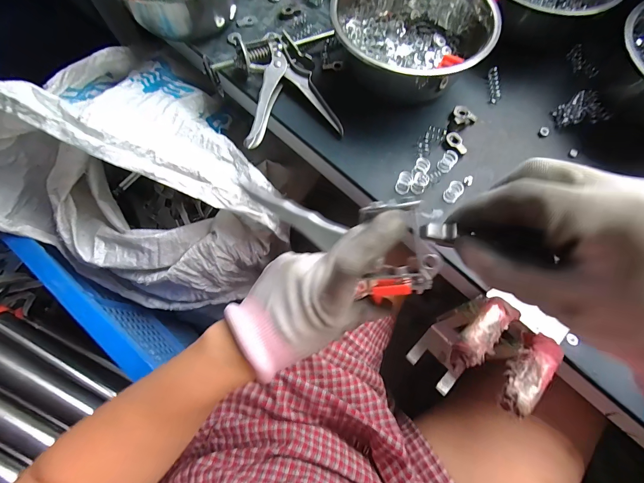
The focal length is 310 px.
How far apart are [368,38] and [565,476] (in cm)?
55.4

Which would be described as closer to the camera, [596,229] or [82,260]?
[596,229]

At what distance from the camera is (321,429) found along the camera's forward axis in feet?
1.134

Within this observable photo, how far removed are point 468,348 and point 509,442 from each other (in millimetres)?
167

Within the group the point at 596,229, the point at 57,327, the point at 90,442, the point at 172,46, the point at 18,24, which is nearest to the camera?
the point at 596,229

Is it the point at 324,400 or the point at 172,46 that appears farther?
the point at 172,46

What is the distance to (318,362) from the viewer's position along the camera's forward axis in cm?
35.3

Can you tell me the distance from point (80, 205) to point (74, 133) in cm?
15.8

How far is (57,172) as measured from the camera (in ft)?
1.358

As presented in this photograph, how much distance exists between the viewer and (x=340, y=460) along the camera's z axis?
1.060 ft

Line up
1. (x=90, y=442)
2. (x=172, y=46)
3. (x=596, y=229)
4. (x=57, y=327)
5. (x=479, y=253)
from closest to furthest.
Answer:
(x=596, y=229) < (x=479, y=253) < (x=90, y=442) < (x=172, y=46) < (x=57, y=327)

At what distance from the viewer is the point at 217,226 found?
43.8 cm

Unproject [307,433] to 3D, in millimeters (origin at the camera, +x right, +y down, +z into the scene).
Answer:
(-16, 208, 334)

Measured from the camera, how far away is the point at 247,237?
0.466 metres

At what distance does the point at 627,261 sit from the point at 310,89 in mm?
348

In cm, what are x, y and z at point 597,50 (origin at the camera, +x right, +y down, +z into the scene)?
(36.5, -25.3, 40.8)

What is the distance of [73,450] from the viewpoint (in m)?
0.240

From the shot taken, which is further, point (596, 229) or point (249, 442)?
point (249, 442)

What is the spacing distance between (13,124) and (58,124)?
12.6cm

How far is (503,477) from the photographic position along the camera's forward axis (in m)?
0.331

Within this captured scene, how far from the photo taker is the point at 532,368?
0.257m

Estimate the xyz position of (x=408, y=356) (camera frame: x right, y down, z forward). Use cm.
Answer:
(11.3, 14.9, 40.1)

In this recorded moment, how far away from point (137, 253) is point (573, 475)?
0.568 m
